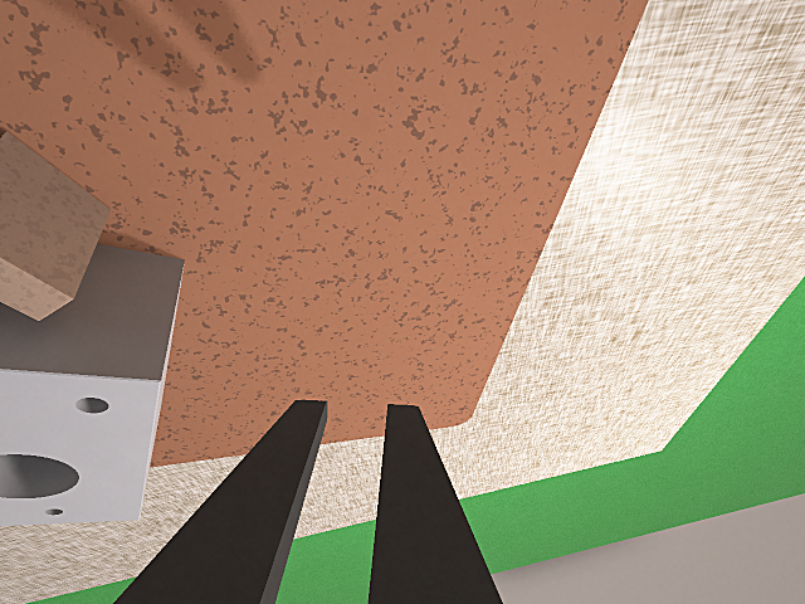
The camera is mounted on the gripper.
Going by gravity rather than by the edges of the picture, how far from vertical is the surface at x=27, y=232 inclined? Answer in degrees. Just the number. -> 0
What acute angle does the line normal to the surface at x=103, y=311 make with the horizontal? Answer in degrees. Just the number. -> 0
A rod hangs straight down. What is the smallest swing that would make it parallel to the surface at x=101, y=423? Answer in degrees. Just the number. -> 90
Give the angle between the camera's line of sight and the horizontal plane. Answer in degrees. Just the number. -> 43
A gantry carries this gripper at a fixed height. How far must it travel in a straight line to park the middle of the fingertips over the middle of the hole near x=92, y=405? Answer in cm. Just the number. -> 10
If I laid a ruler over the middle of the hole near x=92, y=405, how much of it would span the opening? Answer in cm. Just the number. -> 1
